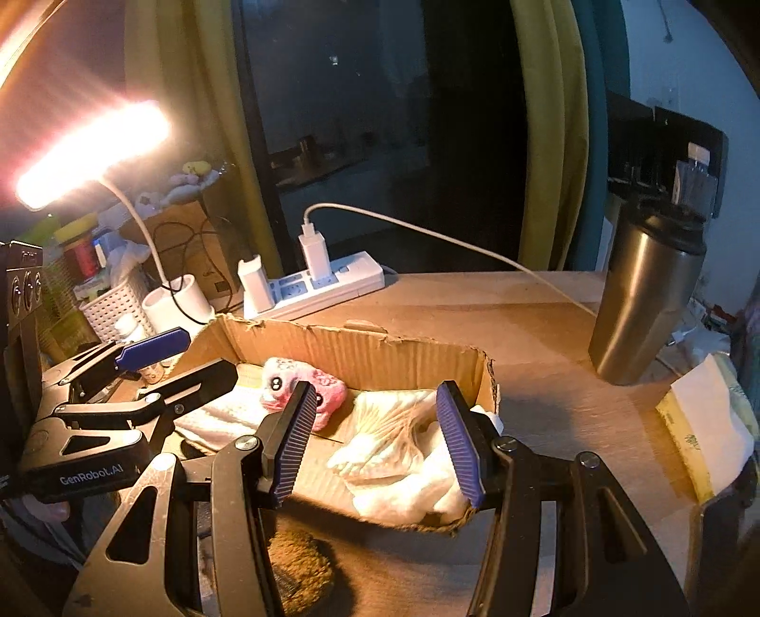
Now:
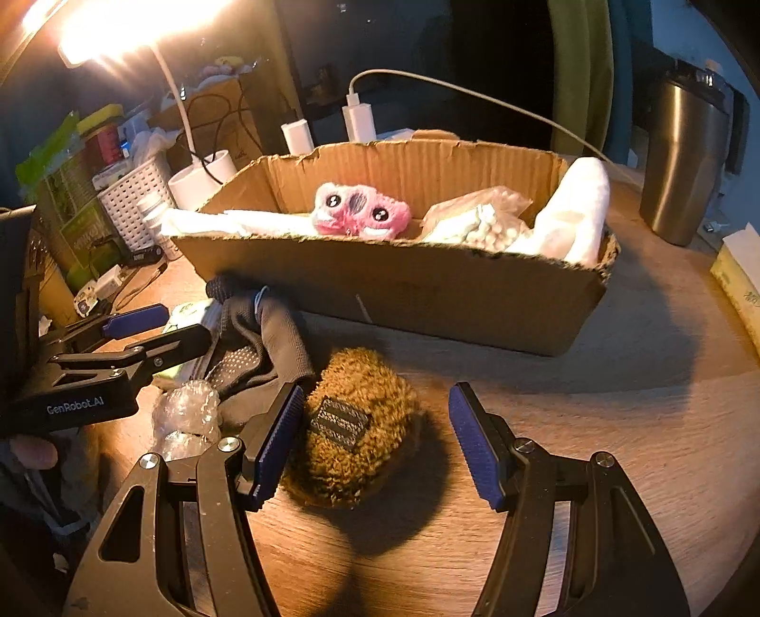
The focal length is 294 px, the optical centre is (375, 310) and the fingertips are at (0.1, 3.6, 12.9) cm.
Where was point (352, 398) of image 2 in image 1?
[289, 570]
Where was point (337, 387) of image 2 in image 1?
[280, 559]
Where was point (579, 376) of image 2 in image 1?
[468, 551]
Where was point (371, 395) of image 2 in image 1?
[301, 571]
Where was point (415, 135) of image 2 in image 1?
[346, 325]
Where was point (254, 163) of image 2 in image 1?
[212, 322]
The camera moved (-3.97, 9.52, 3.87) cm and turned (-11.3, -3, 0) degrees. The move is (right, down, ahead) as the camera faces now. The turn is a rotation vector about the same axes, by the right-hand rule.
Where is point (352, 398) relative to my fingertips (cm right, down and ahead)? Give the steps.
Same point in image 1: (289, 570)
Lens distortion: too large to triangulate
Depth ≈ 10.9 cm
Right of the camera = (x - centre x) * depth / focal length = (352 - 375) * 10.9 / 294 = -0.9 cm
Down from the camera = (y - centre y) * depth / focal length = (398 - 310) * 10.9 / 294 = 3.3 cm
From the fingertips = (right, down, depth) - fingertips = (-0.9, 3.3, 10.9) - (0.1, 3.6, 12.9) = (-1.0, -0.3, -2.0) cm
Between the fingers? yes
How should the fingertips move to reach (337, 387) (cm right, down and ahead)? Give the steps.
Same point in image 1: (280, 559)
Lens distortion: too large to triangulate
Depth ≈ 11.4 cm
Right of the camera = (x - centre x) * depth / focal length = (337 - 375) * 11.4 / 294 = -1.5 cm
Down from the camera = (y - centre y) * depth / focal length = (387 - 310) * 11.4 / 294 = 3.0 cm
From the fingertips = (right, down, depth) - fingertips = (-1.5, 3.0, 11.4) - (0.1, 3.6, 12.9) = (-1.6, -0.6, -1.5) cm
Between the fingers? yes
